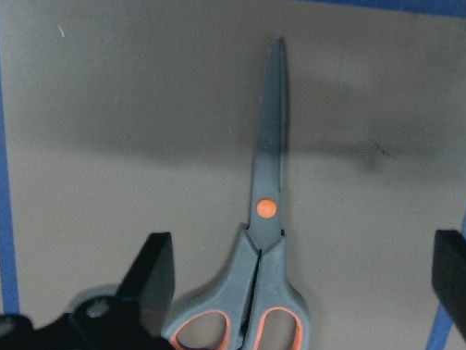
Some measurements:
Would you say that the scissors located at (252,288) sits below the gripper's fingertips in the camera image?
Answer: yes
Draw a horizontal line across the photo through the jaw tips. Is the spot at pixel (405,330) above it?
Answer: no
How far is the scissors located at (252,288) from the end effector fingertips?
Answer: 3.1 inches
